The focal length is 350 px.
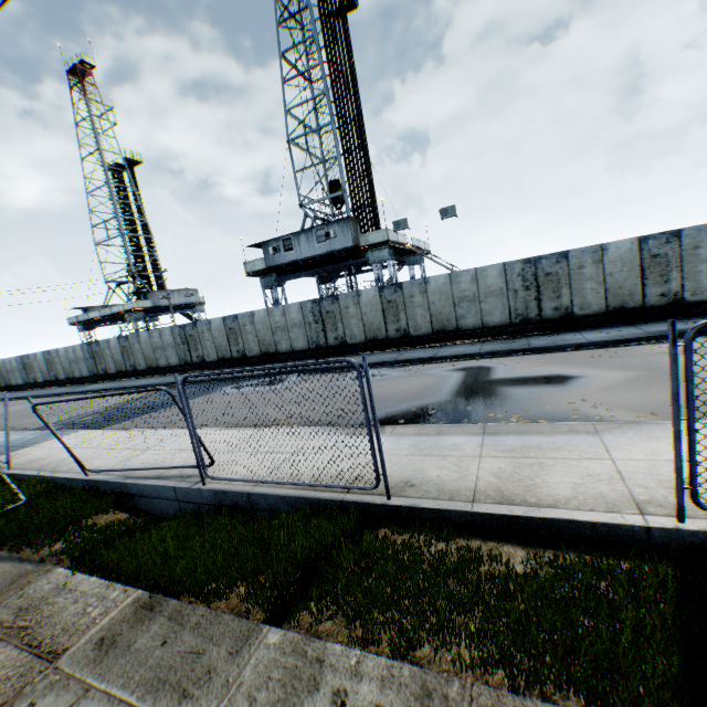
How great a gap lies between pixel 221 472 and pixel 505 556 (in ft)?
18.0

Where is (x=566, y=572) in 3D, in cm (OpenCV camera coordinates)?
(215, 222, 358)

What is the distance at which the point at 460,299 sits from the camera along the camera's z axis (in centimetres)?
1709

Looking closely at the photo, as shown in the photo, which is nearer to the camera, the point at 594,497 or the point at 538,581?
the point at 538,581

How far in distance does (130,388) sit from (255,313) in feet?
33.4

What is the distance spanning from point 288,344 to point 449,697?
1977 cm

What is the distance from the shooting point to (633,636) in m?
2.71

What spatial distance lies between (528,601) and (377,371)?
12.0 meters

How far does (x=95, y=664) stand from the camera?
3.39m

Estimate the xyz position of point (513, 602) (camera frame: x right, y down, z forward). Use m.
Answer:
(1.45, 2.27, 3.22)

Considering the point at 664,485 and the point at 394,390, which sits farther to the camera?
the point at 394,390

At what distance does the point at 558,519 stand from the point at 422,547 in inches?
65.2

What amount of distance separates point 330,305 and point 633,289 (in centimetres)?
1381

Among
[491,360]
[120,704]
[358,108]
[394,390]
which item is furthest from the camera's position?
[358,108]

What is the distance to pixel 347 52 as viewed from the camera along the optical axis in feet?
88.6

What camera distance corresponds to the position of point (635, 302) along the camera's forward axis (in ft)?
47.3

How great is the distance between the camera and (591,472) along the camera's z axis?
16.4 ft

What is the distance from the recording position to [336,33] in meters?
25.0

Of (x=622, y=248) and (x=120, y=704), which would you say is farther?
(x=622, y=248)

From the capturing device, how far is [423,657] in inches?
121

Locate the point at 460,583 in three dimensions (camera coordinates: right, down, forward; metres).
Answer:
(1.08, 2.33, 3.58)

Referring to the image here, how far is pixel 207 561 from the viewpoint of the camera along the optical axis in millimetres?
4691

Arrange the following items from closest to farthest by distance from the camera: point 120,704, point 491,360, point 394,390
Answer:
point 120,704
point 394,390
point 491,360
